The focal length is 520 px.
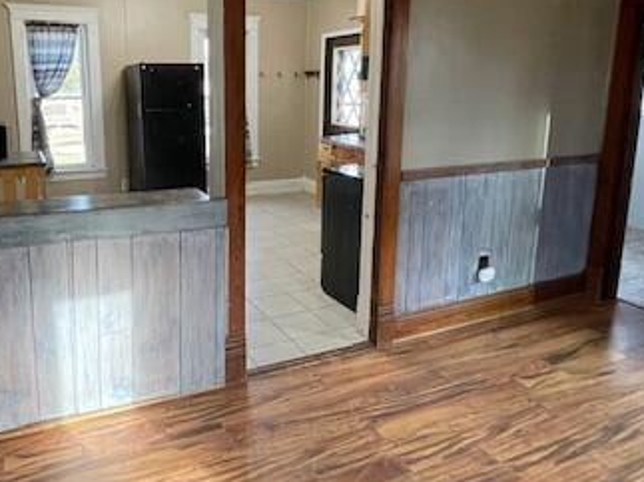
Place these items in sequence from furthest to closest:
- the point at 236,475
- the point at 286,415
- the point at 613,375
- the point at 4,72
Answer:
the point at 4,72 → the point at 613,375 → the point at 286,415 → the point at 236,475

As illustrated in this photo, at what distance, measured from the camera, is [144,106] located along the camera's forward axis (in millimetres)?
4778

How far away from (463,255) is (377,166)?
0.85 meters

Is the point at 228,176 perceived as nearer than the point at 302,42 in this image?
Yes

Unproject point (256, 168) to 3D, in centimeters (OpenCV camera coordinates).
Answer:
(-89, -96, 663)

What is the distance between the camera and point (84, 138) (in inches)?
210

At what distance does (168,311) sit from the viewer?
2356 mm

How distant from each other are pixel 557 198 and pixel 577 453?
1.74m

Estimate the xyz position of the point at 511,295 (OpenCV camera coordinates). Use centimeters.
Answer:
(116, 32, 362)

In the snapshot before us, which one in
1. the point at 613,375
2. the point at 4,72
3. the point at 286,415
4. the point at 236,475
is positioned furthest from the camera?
the point at 4,72

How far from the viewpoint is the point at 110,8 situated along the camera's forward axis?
16.7 ft

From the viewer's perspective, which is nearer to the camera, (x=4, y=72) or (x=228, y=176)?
(x=228, y=176)

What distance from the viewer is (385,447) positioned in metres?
2.32

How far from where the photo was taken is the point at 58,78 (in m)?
4.99

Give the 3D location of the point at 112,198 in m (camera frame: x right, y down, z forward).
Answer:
(-0.95, -0.20, 2.23)

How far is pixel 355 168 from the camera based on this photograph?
350 cm

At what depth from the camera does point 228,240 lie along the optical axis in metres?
2.42

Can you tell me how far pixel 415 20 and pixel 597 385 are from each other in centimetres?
202

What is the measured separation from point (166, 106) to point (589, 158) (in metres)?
3.54

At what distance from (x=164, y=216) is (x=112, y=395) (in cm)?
85

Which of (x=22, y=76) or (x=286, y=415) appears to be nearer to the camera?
(x=286, y=415)

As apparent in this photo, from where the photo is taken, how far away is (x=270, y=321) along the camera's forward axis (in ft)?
10.9

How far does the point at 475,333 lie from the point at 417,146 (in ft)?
3.93
